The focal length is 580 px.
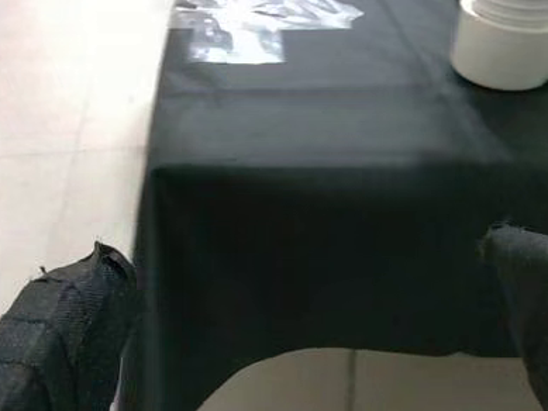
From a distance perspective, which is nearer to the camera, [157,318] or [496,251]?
[496,251]

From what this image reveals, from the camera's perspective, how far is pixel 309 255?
241 millimetres

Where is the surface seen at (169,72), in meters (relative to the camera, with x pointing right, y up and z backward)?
(-0.051, 0.065, -0.278)

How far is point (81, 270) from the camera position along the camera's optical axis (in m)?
0.09

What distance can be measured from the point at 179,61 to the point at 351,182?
11.5cm

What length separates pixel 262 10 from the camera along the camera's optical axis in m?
0.33

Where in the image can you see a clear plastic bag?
[251,10]

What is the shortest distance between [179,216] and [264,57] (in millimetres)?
108

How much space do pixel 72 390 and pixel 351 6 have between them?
308 millimetres

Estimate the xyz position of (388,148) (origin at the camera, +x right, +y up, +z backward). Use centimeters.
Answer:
(4.8, 2.4, -24.2)

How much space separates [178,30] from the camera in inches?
12.16

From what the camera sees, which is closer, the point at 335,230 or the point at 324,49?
the point at 335,230

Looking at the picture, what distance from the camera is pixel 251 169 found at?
0.23 m

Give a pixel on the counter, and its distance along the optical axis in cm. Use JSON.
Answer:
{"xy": [300, 171], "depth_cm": 23.0}

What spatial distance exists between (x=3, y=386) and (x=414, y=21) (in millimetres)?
312

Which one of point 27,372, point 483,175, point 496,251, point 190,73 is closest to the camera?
point 27,372

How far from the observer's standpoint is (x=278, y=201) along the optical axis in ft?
0.75

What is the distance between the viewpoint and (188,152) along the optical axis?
0.765ft

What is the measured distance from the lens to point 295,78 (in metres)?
0.28
